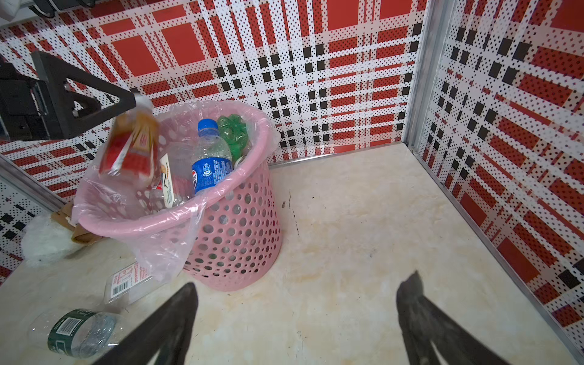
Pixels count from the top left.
In image terms, the vertical direction the brown bottle near x=132, y=145 must move to reach the bin near x=239, y=227 is down.
With the bin near x=239, y=227 as the reference, the brown bottle near x=132, y=145 lies to the left in the picture.
On the horizontal axis of the image, the liner near x=164, y=253 is positioned relative to the gripper on the left.
